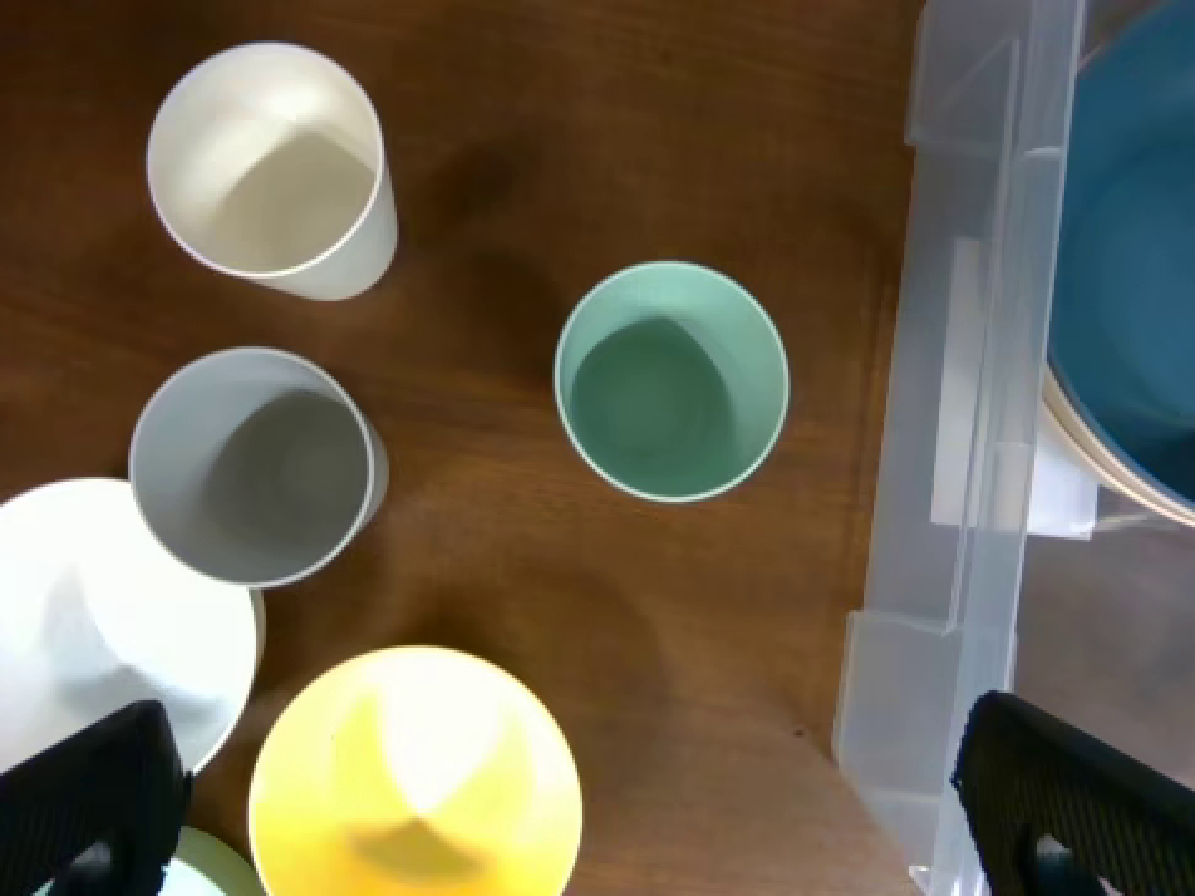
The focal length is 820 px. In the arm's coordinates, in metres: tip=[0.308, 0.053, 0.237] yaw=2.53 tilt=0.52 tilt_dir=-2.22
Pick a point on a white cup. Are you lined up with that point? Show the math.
White cup: pixel (267, 161)
Spot straight below the gripper: (563, 573)
Gap right in the picture ~ -0.118 m
Gap up in the picture ~ 0.161 m
Picture right, in the arm's axes = (cos(yaw), sin(yaw)) = (cos(2.53), sin(2.53)) = (-0.819, 0.574)
Picture up, in the arm's axes = (-sin(yaw), cos(yaw)) = (-0.574, -0.819)
Move = gap right * picture right + gap up * picture up = -0.118 * (-0.819, 0.574) + 0.161 * (-0.574, -0.819) = (0.004, -0.200) m
Target = tip + move = (0.308, 0.053) + (0.004, -0.200) = (0.312, -0.147) m
Length of the move = sqrt(0.004**2 + (-0.200)**2) = 0.200 m
Lined up (within 0.02 m)? 0.200 >= 0.02, so no
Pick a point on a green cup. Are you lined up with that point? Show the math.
Green cup: pixel (669, 355)
Spot straight below the gripper: (563, 573)
Gap right in the picture ~ 0.043 m
Gap up in the picture ~ 0.091 m
Picture right, in the arm's axes = (cos(yaw), sin(yaw)) = (cos(2.53), sin(2.53)) = (-0.819, 0.574)
Picture up, in the arm's axes = (-sin(yaw), cos(yaw)) = (-0.574, -0.819)
Move = gap right * picture right + gap up * picture up = 0.043 * (-0.819, 0.574) + 0.091 * (-0.574, -0.819) = (-0.087, -0.050) m
Target = tip + move = (0.308, 0.053) + (-0.087, -0.050) = (0.221, 0.003) m
Length of the move = sqrt((-0.087)**2 + (-0.050)**2) = 0.100 m
Lined up (within 0.02 m)? 0.100 >= 0.02, so no
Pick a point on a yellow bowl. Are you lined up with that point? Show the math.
Yellow bowl: pixel (412, 794)
Spot straight below the gripper: (563, 573)
Gap right in the picture ~ -0.061 m
Gap up in the picture ~ -0.092 m
Picture right, in the arm's axes = (cos(yaw), sin(yaw)) = (cos(2.53), sin(2.53)) = (-0.819, 0.574)
Picture up, in the arm's axes = (-sin(yaw), cos(yaw)) = (-0.574, -0.819)
Move = gap right * picture right + gap up * picture up = -0.061 * (-0.819, 0.574) + (-0.092) * (-0.574, -0.819) = (0.103, 0.040) m
Target = tip + move = (0.308, 0.053) + (0.103, 0.040) = (0.411, 0.093) m
Length of the move = sqrt(0.103**2 + 0.040**2) = 0.110 m
Lined up (within 0.02 m)? 0.110 >= 0.02, so no
